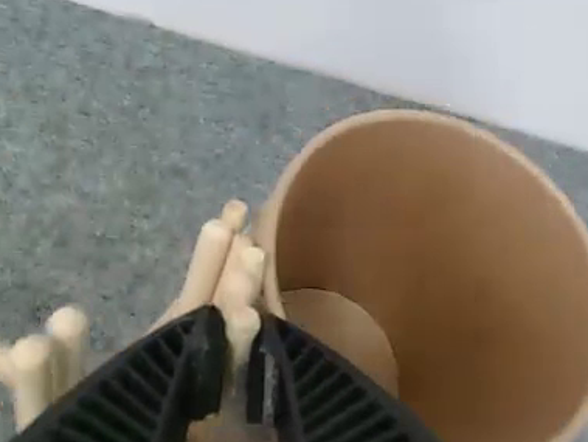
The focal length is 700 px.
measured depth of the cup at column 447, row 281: 7.4 in.
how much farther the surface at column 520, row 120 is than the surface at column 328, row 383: 13.0 in.
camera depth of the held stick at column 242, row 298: 5.1 in.
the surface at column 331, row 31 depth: 15.4 in.
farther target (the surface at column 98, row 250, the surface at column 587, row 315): The surface at column 98, row 250.
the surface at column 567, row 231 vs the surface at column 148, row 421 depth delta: 2.1 in.
